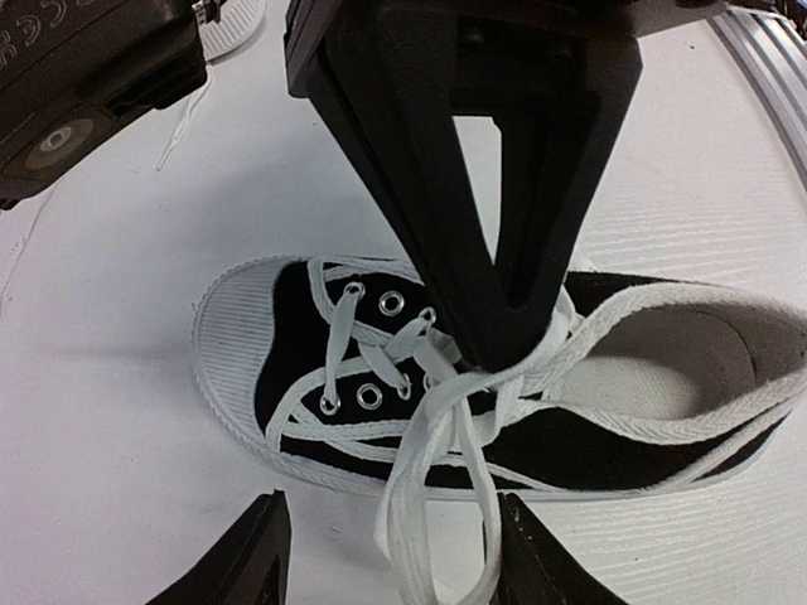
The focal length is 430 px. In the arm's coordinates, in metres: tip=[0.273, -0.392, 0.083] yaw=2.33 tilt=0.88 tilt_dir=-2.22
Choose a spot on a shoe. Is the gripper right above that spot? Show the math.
Shoe: pixel (668, 381)
Going straight down, the gripper lands at: (400, 510)
Offset right in the image ≈ 0.092 m
Offset up in the image ≈ 0.034 m
Image right, in the arm's axes = (cos(yaw), sin(yaw)) = (cos(2.33), sin(2.33)) = (-0.688, 0.725)
Image up, in the arm's axes = (-sin(yaw), cos(yaw)) = (-0.725, -0.688)
Move = offset right · image right + offset up · image up = 0.092 · (-0.688, 0.725) + 0.034 · (-0.725, -0.688) = (-0.088, 0.043) m
Goal = tip + move = (0.273, -0.392) + (-0.088, 0.043) = (0.185, -0.349) m
Length of the move = √((-0.088)² + 0.043²) = 0.098 m
Lined up (within 0.02 m)? 0.098 ≥ 0.02, so no
